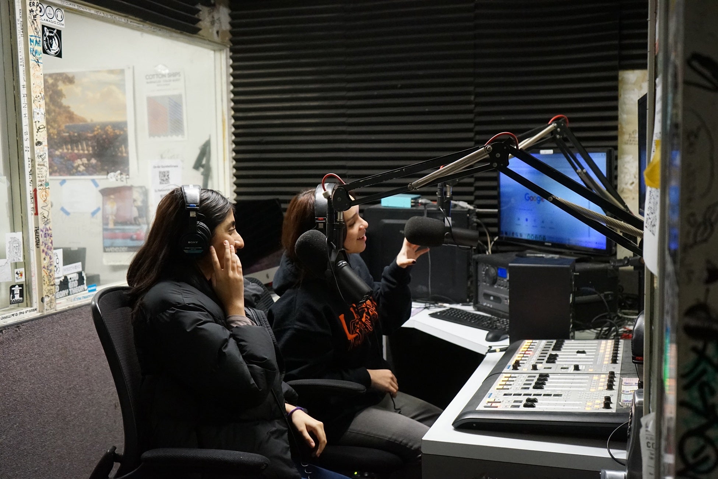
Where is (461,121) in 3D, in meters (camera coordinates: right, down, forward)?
(0.59, -0.68, 3.64)

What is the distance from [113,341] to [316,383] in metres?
0.73

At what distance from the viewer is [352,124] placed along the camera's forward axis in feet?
12.7

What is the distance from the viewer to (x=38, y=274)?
8.61 feet

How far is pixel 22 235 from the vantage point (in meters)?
2.57

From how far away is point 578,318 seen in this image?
2.66m

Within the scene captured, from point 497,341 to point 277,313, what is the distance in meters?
0.89

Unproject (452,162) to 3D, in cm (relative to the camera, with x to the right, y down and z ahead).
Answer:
(19, -16, 129)

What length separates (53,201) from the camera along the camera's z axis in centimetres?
287

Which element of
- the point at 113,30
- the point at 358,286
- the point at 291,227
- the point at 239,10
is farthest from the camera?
the point at 239,10

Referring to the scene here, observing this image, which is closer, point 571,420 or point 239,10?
point 571,420

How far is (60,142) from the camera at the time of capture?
2949mm

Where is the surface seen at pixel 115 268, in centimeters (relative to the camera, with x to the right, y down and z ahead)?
(-124, 15, 323)

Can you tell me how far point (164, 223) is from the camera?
6.22 ft

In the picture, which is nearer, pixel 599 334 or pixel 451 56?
pixel 599 334

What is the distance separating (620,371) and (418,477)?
0.79 metres

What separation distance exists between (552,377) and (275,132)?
2684mm

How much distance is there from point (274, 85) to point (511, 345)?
2423mm

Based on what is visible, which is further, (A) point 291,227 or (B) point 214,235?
(A) point 291,227

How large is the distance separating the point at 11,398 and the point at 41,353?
0.71 ft

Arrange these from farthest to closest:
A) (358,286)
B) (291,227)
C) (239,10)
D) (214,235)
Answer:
1. (239,10)
2. (291,227)
3. (214,235)
4. (358,286)

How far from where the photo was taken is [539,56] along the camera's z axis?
3.44m

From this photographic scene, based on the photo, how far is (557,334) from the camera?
2.40 metres
